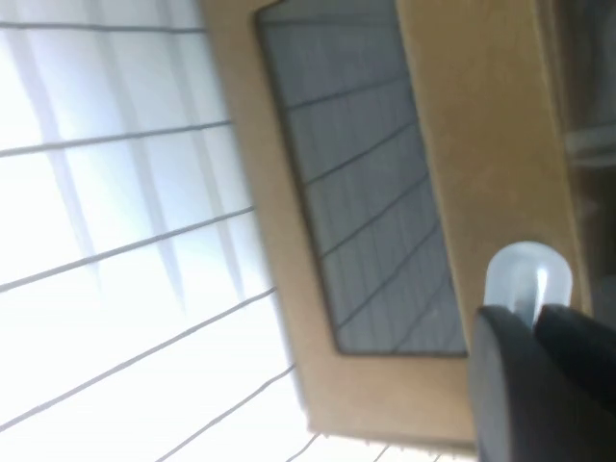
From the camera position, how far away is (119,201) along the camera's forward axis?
270 millimetres

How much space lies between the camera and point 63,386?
9.43 inches

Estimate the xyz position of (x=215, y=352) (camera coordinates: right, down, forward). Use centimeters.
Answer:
(-4.4, 6.1, 30.5)

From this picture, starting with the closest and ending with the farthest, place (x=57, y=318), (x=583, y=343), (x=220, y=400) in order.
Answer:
1. (x=583, y=343)
2. (x=57, y=318)
3. (x=220, y=400)

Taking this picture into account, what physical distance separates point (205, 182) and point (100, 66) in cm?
7.7

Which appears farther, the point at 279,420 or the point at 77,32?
the point at 279,420

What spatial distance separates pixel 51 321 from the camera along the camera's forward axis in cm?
23.8

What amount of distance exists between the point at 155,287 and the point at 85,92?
94mm

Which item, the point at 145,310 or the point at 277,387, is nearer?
the point at 145,310

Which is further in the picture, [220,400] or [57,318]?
[220,400]

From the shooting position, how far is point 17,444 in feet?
0.733

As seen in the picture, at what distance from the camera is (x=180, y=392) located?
0.285m

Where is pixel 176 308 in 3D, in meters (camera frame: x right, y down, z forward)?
(-0.061, 0.035, 0.289)

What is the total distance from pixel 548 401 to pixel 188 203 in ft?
0.841

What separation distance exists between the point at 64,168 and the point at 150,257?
57 mm

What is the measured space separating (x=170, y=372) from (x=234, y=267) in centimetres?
6.9

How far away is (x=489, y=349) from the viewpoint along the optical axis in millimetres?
90

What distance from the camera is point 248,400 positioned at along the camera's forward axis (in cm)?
32.1

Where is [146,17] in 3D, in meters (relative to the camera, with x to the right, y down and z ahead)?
(-0.076, -0.109, 0.292)

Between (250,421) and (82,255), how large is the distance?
133mm

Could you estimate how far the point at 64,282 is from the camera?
24.5cm

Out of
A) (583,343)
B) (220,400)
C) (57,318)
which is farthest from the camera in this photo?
(220,400)

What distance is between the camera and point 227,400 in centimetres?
30.8
